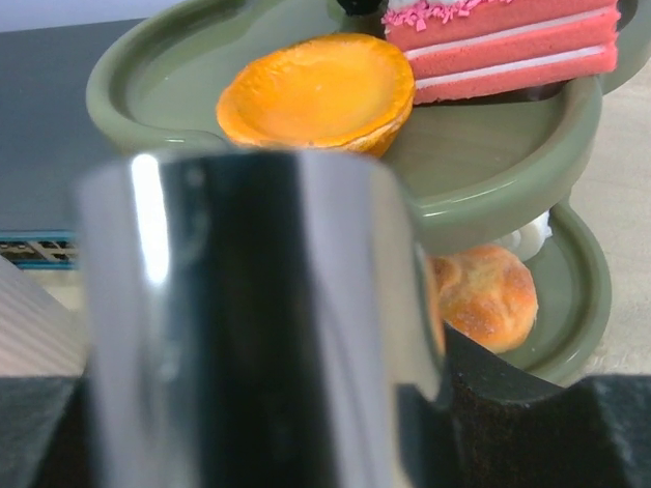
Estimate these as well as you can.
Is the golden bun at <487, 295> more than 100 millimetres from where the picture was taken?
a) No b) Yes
b
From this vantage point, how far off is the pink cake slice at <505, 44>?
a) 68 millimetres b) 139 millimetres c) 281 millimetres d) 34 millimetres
b
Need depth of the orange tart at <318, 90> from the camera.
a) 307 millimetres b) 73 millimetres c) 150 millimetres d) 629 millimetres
c
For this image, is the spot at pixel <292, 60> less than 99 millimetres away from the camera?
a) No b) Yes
a
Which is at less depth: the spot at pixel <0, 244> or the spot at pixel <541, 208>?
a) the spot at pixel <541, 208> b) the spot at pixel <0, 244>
a
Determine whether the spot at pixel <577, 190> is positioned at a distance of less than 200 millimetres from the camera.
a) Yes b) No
b
